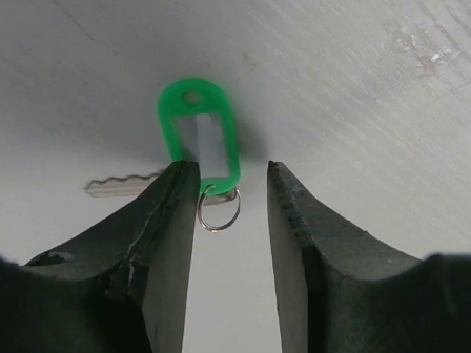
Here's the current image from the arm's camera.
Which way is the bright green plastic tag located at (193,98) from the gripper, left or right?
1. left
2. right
1

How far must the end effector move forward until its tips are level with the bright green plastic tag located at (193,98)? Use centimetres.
0.7 centimetres

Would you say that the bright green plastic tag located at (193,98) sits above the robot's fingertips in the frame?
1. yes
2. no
1

